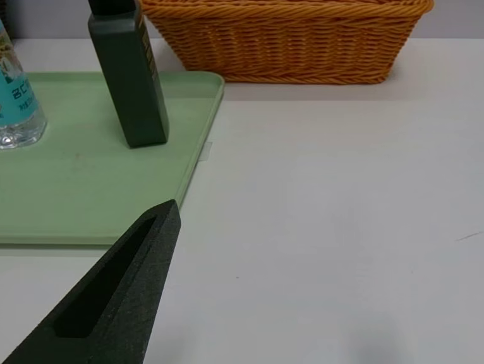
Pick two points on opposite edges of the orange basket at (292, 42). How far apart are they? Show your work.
Real size ≈ 24.0 cm
Edge pixels: (167, 42), (404, 42)
Apparent size = 404 - 167 = 237 px
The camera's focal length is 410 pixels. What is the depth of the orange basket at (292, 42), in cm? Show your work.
Distance = focal length × real size / apparent size = 410 × 24.0 / 237 = 41.5 cm
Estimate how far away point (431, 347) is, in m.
0.206
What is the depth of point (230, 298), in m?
0.230
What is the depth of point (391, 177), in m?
0.316
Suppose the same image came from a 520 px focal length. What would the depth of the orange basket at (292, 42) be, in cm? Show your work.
Distance = focal length × real size / apparent size = 520 × 24.0 / 237 = 52.7 cm
